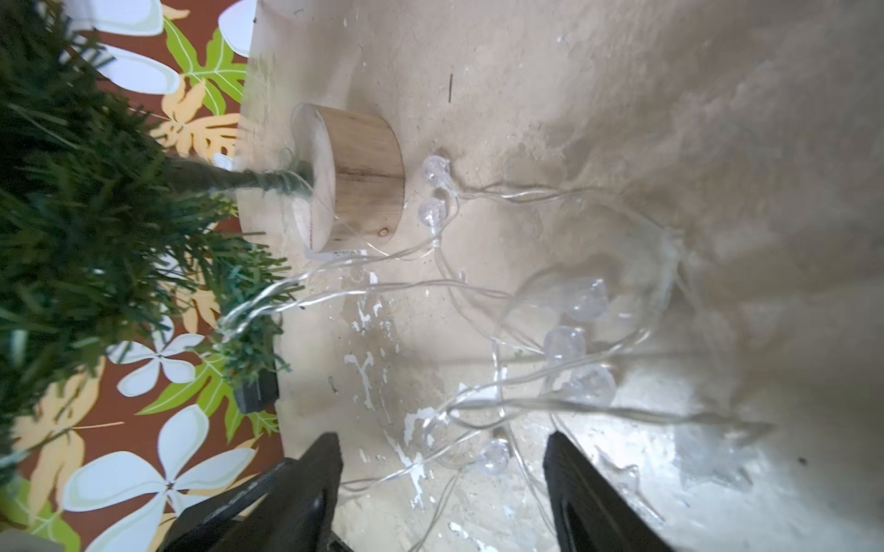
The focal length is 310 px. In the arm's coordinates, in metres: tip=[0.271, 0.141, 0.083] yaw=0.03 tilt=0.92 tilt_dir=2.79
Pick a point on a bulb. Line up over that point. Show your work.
Bulb: at (563, 342)
Where the gripper would land: (567, 378)
Error right in the image ≈ -0.003 m
Error up in the image ≈ 0.016 m
Image right, in the arm's axes = (cos(yaw), sin(yaw)) = (cos(0.03), sin(0.03)) = (1.000, 0.030)
Image up, in the arm's axes = (-sin(yaw), cos(yaw)) = (-0.030, 1.000)
Move = error right × image right + error up × image up = -0.003 × (1.000, 0.030) + 0.016 × (-0.030, 1.000) = (-0.003, 0.016) m
Goal = tip + move = (0.271, 0.141) + (-0.003, 0.016) = (0.268, 0.157) m
Distance to move = √((-0.003)² + 0.016²) = 0.016 m
Lined up before the move (within 0.02 m)? 0.016 < 0.02, so yes
